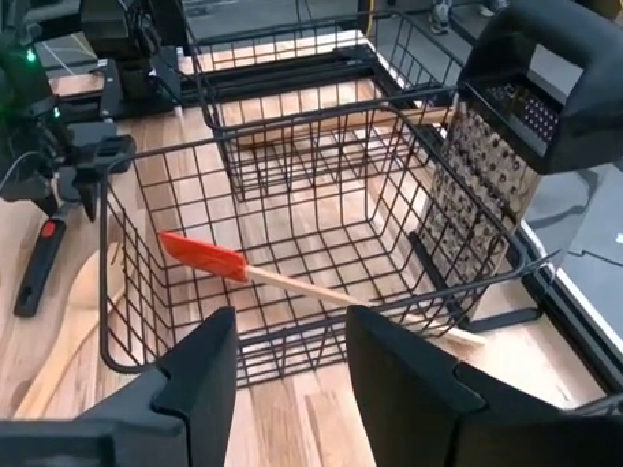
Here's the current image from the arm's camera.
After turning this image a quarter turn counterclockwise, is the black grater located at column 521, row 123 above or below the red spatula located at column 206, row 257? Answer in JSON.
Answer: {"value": "above"}
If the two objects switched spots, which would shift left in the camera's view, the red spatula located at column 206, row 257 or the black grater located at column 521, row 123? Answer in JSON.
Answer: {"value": "the black grater"}
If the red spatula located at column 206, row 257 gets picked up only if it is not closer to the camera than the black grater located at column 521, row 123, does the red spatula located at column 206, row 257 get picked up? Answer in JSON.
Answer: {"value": "yes"}
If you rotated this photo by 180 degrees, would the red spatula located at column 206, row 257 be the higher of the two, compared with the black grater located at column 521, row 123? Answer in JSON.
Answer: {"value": "yes"}
